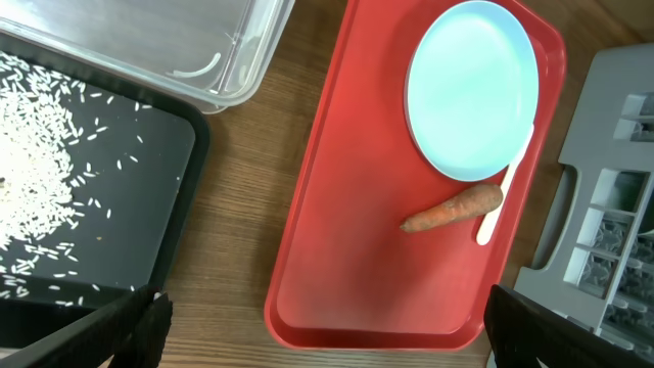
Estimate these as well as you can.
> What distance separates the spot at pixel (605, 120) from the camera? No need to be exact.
16 inches.
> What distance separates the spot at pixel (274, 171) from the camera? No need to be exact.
12 inches.
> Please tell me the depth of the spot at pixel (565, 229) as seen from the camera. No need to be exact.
17 inches.
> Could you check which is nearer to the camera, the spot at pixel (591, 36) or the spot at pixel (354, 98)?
The spot at pixel (354, 98).
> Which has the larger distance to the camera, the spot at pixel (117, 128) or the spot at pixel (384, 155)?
The spot at pixel (384, 155).
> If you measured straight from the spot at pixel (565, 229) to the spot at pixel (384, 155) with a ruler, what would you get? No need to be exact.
11 inches.
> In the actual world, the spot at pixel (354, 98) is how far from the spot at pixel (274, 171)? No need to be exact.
4 inches.
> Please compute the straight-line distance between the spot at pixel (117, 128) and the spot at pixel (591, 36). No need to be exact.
22 inches.
